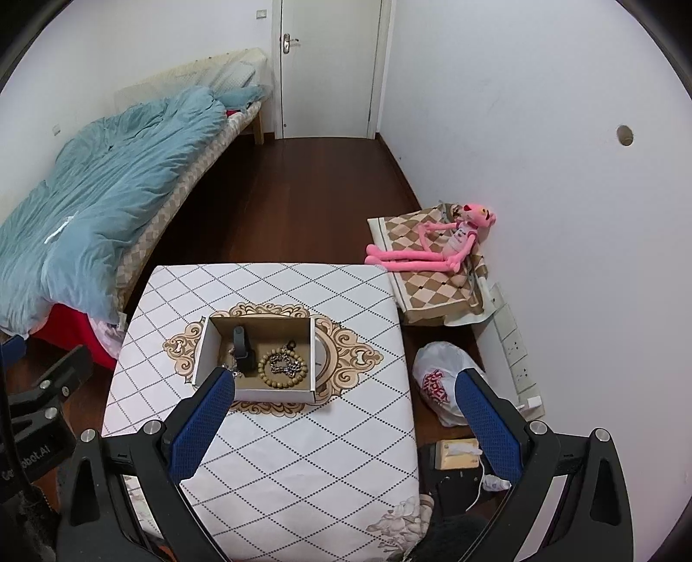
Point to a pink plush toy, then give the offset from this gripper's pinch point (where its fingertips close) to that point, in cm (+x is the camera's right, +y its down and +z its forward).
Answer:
(445, 246), offset (35.7, -20.5, 75.3)

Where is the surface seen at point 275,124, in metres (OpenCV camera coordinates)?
(-0.625, -1.559, 2.030)

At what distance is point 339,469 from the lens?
13.25 inches

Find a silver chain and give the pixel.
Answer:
[285,365]

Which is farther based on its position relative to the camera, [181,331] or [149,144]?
[149,144]

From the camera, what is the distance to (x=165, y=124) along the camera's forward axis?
3.448ft

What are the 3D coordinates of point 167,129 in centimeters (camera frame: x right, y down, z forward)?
(-87.5, -81.7, 91.8)

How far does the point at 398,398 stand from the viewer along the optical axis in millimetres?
412

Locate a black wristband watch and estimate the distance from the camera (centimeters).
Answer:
(242, 346), 39.6 centimeters

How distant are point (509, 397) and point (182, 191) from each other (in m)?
1.337

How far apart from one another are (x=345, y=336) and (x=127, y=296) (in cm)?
64.8

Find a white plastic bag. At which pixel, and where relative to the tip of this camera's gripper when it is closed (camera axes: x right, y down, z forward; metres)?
[437,384], offset (0.265, 0.222, 0.572)

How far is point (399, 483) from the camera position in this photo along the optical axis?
0.324 meters

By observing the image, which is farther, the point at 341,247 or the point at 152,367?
the point at 341,247

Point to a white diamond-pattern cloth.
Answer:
(346, 432)

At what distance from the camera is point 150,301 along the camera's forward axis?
0.488 metres

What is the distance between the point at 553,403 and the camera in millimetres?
478

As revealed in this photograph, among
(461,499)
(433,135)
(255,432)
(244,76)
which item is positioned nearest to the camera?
(255,432)

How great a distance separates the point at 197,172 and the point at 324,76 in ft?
5.264

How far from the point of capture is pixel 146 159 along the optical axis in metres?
0.682

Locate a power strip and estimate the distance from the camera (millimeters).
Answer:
(514, 346), 665 millimeters

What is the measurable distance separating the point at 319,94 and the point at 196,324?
2.259 m

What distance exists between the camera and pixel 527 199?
58.0cm
